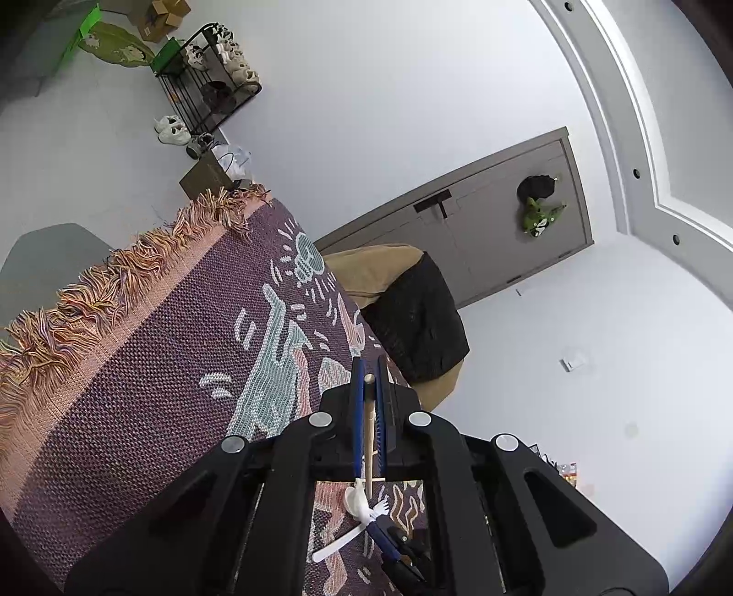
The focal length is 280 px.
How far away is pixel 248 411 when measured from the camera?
0.703 feet

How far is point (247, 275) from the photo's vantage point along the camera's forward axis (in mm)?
292

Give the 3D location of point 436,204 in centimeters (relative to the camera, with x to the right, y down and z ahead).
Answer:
(42.2, -53.6, 159.4)

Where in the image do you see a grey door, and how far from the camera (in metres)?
(494,220), 1.609 metres

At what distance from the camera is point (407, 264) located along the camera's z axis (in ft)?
2.196

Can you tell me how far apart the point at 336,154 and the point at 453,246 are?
3.010 ft

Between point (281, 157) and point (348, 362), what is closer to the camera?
point (348, 362)

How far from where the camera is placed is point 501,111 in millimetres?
1260

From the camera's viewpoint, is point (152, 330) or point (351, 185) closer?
point (152, 330)

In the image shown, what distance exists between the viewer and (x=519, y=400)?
1112mm

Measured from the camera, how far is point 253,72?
110.6 cm

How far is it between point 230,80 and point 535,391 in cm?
226.3

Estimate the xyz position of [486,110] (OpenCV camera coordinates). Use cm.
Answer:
(69.7, -106.3, 127.1)

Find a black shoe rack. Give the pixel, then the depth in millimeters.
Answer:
(216, 78), 1094 millimeters

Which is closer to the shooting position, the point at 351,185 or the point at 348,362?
the point at 348,362

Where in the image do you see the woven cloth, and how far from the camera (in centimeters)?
(151, 349), 15.4 centimeters

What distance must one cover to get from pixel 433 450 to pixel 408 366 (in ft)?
2.077

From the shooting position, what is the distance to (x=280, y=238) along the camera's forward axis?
15.31 inches

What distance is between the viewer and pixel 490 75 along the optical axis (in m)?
1.149

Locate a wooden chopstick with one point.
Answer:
(369, 431)

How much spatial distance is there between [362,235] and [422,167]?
0.563 meters
